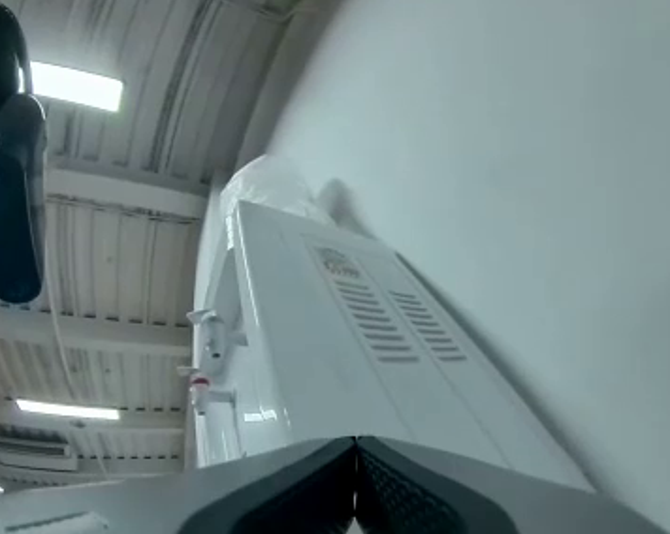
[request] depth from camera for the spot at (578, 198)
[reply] The depth is 26.2 cm.
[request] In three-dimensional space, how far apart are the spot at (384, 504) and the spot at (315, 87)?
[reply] roughly 138.4 cm
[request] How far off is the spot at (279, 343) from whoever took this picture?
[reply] About 18.5 cm.
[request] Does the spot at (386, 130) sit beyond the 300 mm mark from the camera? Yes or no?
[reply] Yes
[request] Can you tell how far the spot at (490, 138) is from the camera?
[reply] 39.0 cm from the camera.
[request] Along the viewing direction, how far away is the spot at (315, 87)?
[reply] It's roughly 115.7 cm from the lens.
